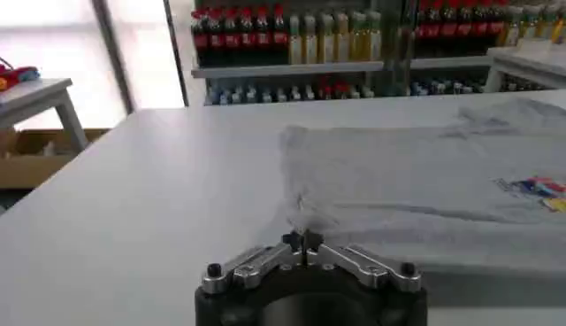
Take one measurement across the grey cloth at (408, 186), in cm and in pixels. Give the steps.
True size ≈ 28.5 cm
Endpoints: (286, 186), (521, 186)
Size in pixels = 521 - 286 = 235 px
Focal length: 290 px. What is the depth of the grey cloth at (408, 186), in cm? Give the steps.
Depth = focal length × true size / size in pixels = 290 × 28.5 / 235 = 35.2 cm
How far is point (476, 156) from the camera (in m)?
0.421
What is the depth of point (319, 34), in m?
1.322
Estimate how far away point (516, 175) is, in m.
0.373
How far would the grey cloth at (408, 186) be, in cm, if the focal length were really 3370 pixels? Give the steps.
Depth = focal length × true size / size in pixels = 3370 × 28.5 / 235 = 408.7 cm
